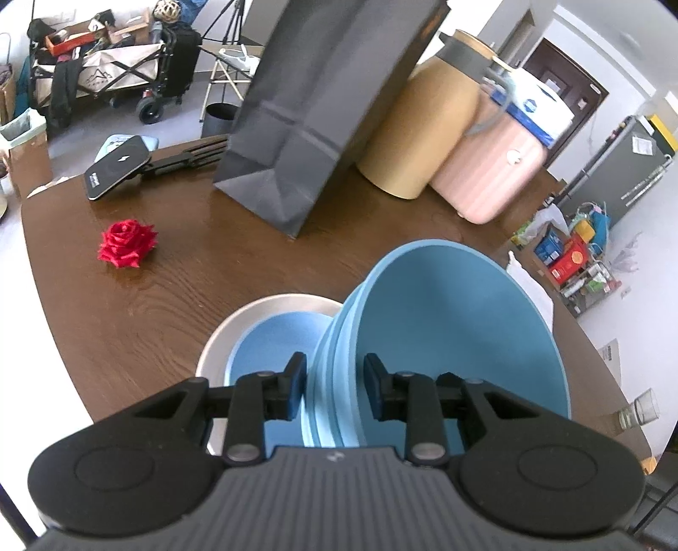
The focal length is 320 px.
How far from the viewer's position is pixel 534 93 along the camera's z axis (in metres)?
0.402

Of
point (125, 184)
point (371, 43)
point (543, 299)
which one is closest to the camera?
point (371, 43)

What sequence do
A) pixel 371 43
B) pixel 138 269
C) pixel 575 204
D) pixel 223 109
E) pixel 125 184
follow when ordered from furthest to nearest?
pixel 575 204 > pixel 223 109 > pixel 125 184 > pixel 138 269 > pixel 371 43

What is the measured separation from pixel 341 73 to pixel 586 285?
7.229 feet

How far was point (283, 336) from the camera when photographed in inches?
10.79

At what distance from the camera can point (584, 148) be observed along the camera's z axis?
3.241 meters

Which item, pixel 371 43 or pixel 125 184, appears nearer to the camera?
pixel 371 43

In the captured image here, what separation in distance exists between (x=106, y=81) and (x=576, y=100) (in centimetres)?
535.5

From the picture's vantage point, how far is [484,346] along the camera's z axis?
19.2 centimetres

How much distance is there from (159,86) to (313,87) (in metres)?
1.892

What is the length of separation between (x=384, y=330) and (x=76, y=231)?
1.110 ft

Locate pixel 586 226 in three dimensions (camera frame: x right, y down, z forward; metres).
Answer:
(2.156, -0.481, 2.069)

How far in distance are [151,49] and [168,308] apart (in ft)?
6.104

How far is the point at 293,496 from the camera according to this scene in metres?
0.046

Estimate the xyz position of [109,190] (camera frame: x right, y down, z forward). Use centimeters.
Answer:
(-26.1, -10.4, 28.2)

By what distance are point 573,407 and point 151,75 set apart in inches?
92.22

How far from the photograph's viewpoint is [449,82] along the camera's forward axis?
39.8cm

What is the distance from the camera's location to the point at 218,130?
143.3 cm

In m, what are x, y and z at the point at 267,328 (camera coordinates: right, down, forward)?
(-0.059, 0.039, 0.259)

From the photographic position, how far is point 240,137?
0.317 meters

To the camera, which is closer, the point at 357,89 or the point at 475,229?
the point at 357,89

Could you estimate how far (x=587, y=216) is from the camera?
2.080 metres

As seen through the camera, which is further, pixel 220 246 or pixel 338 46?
pixel 220 246
